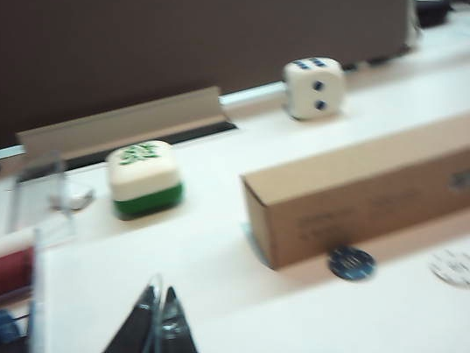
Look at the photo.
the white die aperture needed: 3.5in
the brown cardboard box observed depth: 13.7in
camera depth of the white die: 24.4in
